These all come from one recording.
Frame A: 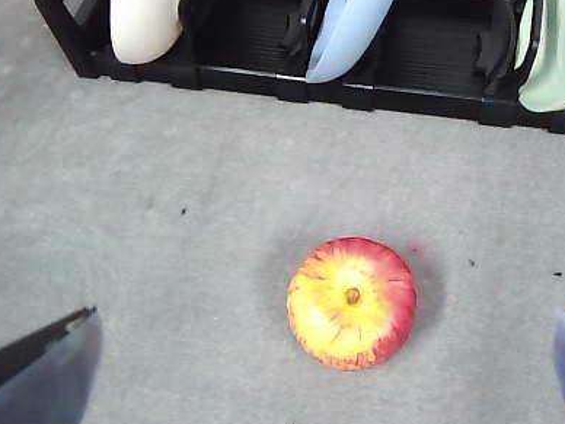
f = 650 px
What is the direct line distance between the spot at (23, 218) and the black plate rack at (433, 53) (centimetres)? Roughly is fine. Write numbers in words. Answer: thirty-two centimetres
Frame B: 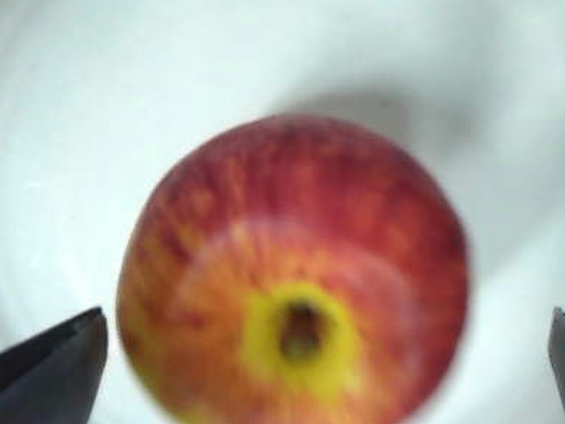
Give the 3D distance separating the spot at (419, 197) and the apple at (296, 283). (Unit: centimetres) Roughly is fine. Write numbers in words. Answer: three centimetres
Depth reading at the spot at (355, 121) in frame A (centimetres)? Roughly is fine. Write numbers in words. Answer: forty-eight centimetres
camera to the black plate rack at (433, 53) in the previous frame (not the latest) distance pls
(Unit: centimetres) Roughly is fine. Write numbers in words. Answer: forty-nine centimetres
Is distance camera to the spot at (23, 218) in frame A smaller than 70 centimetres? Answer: yes
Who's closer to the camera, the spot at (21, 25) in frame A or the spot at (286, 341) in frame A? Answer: the spot at (286, 341) in frame A
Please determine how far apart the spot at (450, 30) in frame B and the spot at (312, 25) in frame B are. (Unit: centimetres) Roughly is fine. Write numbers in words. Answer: four centimetres
